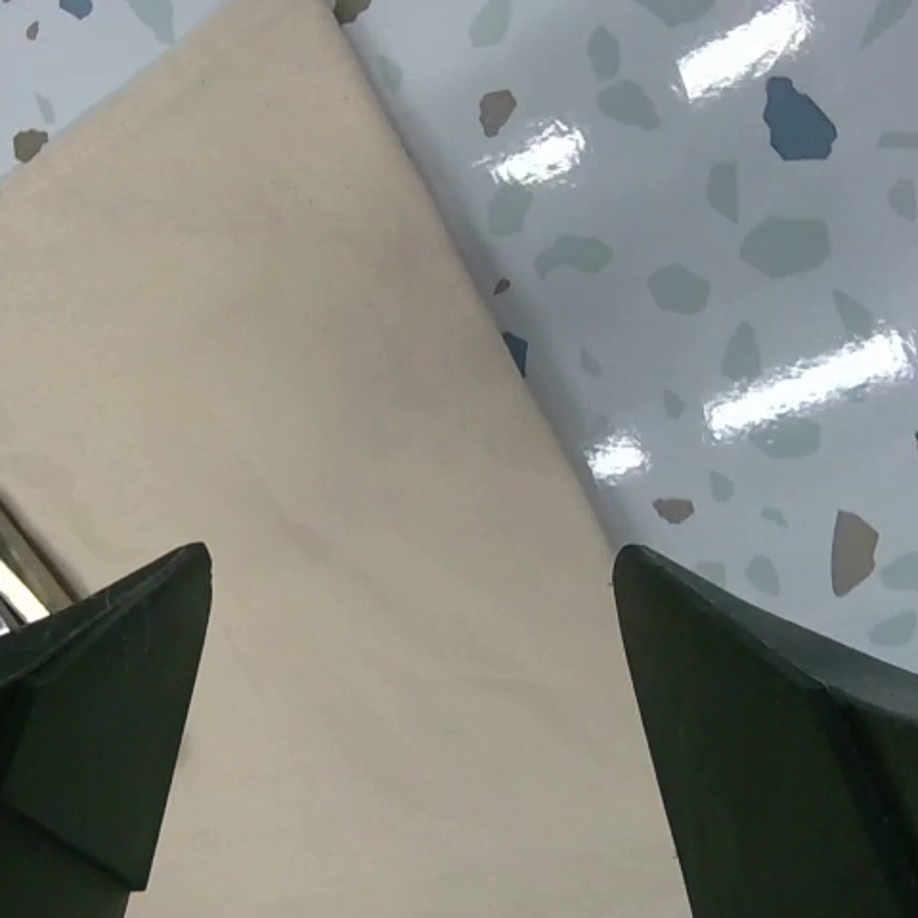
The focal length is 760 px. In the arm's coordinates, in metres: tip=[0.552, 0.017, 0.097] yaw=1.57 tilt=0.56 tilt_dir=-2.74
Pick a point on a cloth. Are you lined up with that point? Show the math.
Cloth: at (209, 326)
Where the gripper would land: (479, 437)
Gap right in the image ~ -0.082 m
Gap up in the image ~ 0.030 m
Image right, in the arm's axes = (cos(yaw), sin(yaw)) = (cos(1.57), sin(1.57)) = (0.001, 1.000)
Image up, in the arm's axes = (-sin(yaw), cos(yaw)) = (-1.000, 0.001)
Move = gap right * image right + gap up * image up = -0.082 * (0.001, 1.000) + 0.030 * (-1.000, 0.001) = (-0.030, -0.082) m
Goal = tip + move = (0.552, 0.017) + (-0.030, -0.082) = (0.522, -0.065) m
Length of the move = sqrt((-0.030)**2 + (-0.082)**2) = 0.087 m
Lined up (within 0.02 m)? 0.087 >= 0.02, so no
